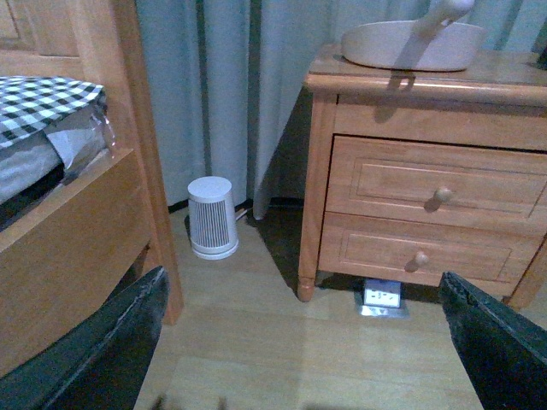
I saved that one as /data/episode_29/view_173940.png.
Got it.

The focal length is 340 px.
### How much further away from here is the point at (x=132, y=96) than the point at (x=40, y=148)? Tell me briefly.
Approximately 0.098 m.

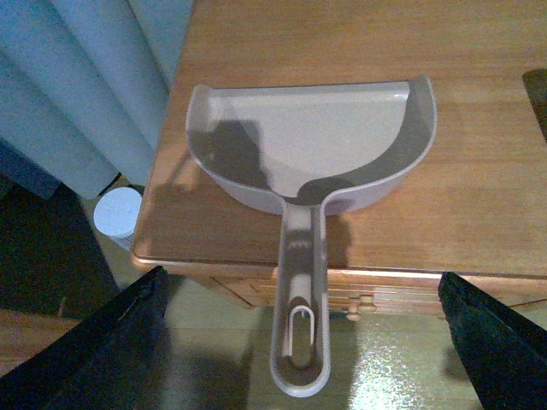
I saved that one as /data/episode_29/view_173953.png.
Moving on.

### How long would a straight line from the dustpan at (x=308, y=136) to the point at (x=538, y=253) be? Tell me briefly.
roughly 0.216 m

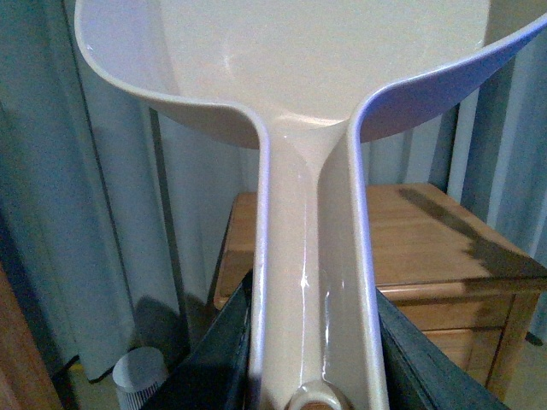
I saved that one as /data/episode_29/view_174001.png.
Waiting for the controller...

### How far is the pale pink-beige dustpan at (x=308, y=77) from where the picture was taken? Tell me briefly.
0.176 m.

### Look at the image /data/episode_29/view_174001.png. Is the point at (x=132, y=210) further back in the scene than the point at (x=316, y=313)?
yes

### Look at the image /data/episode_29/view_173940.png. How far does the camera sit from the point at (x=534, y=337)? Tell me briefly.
About 0.074 m from the camera.

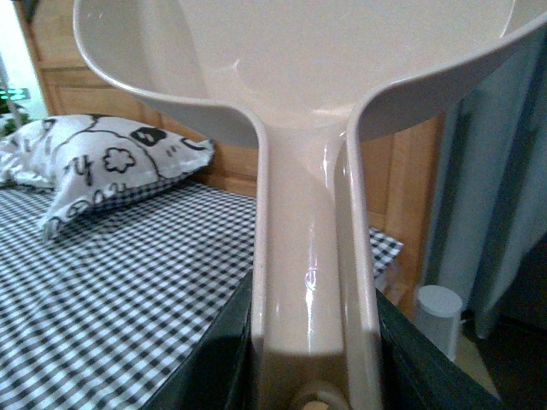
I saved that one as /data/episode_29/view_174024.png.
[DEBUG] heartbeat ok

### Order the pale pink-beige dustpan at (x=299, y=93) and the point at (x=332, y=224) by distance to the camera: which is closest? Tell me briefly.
The point at (x=332, y=224), it seems.

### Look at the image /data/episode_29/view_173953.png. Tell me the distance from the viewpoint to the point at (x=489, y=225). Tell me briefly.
0.278 m.

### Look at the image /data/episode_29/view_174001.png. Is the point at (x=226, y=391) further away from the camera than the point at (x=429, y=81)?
no

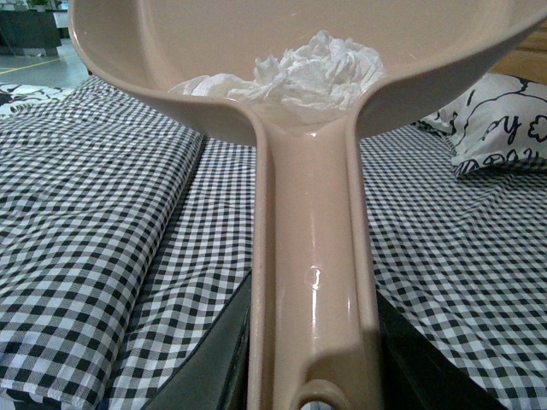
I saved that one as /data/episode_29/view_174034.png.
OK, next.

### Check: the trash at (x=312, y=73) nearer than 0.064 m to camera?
no

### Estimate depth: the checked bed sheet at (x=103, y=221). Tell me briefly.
I'd estimate 0.473 m.

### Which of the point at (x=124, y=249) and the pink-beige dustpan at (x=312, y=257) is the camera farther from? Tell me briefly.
Probably the point at (x=124, y=249).

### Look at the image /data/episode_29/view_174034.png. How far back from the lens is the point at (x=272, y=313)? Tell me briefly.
Roughly 0.077 m.

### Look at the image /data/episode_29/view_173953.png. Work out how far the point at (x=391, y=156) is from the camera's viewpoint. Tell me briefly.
Somewhere near 0.310 m.

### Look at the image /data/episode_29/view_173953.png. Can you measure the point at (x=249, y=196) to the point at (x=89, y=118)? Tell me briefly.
Close to 0.452 m.

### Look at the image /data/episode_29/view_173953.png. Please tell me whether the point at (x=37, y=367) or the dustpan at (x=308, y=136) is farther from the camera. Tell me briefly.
It would be the dustpan at (x=308, y=136).

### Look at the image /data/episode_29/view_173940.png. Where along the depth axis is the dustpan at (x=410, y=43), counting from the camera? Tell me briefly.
Roughly 0.490 m.

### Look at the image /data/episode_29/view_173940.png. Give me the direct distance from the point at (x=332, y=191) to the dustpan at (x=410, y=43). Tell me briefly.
~0.254 m

